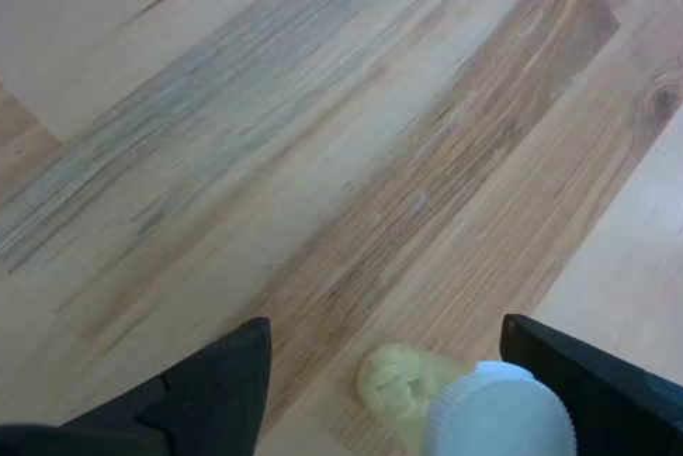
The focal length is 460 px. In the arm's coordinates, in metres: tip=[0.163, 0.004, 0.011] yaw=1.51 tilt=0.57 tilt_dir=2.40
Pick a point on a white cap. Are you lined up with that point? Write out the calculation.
White cap: at (501, 444)
Where the gripper would land: (349, 330)
Error right in the picture ≈ -0.004 m
Error up in the picture ≈ -0.012 m
Picture right, in the arm's axes = (cos(yaw), sin(yaw)) = (cos(1.51), sin(1.51)) = (0.061, 0.998)
Picture up, in the arm's axes = (-sin(yaw), cos(yaw)) = (-0.998, 0.061)
Move = error right × picture right + error up × picture up = -0.004 × (0.061, 0.998) + (-0.012) × (-0.998, 0.061) = (0.012, -0.005) m
New position = tip + move = (0.163, 0.004) + (0.012, -0.005) = (0.175, -0.001) m
Length of the move = √(0.012² + (-0.005)²) = 0.013 m
Lined up (within 0.02 m)? 0.013 < 0.02, so yes
